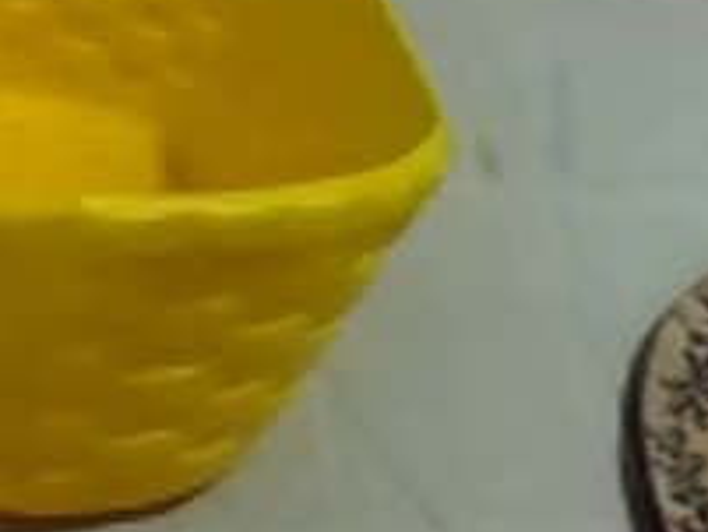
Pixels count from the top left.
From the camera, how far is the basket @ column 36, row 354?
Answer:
11.7 inches
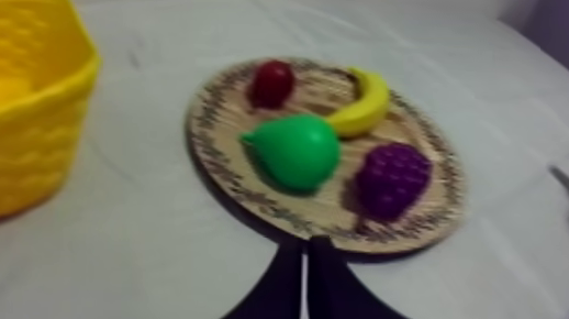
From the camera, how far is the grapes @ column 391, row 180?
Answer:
14.7 inches
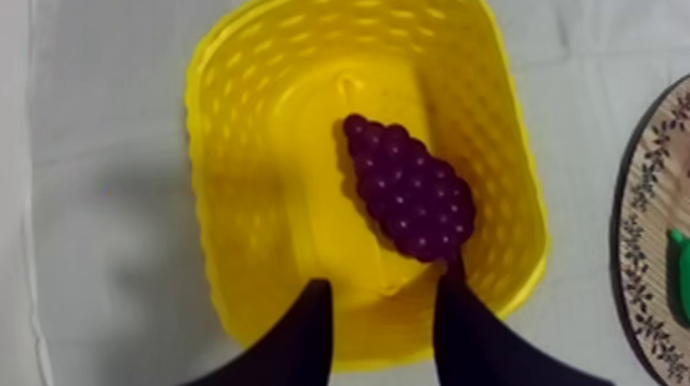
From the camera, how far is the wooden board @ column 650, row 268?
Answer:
13.0 inches
